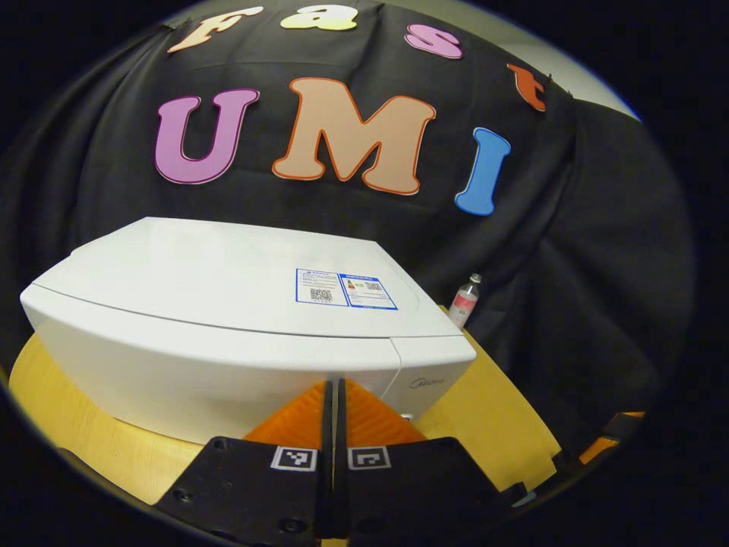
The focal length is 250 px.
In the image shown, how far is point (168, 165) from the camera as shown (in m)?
0.425

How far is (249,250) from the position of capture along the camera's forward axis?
0.231 metres

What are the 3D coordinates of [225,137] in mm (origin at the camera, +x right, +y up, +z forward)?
(-315, 374, 421)

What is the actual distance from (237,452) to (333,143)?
576 mm

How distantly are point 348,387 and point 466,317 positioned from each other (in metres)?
0.505

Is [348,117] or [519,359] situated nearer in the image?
[348,117]

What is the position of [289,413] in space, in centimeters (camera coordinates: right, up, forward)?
(-3.3, -7.5, 9.3)

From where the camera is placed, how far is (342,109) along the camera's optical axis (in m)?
0.425

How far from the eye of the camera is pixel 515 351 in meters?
0.754

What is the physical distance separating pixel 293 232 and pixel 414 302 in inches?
8.08

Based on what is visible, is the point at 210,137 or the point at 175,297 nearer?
the point at 175,297

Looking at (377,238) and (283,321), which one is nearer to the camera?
(283,321)

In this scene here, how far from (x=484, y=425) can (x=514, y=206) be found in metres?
0.602

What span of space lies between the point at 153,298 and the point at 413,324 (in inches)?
7.69

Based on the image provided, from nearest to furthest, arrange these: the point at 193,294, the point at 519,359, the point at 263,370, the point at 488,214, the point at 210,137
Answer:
1. the point at 263,370
2. the point at 193,294
3. the point at 210,137
4. the point at 488,214
5. the point at 519,359

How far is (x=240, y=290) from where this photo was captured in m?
0.161

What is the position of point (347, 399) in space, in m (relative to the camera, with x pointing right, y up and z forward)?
(-0.007, -0.075, 0.110)

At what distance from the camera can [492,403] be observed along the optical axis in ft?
1.201

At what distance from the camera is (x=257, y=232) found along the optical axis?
11.33 inches

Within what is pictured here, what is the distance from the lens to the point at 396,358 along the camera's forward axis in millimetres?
142

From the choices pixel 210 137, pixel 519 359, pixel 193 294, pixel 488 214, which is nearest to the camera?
pixel 193 294

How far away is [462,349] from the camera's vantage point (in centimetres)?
16.7

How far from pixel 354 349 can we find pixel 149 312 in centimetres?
13.7
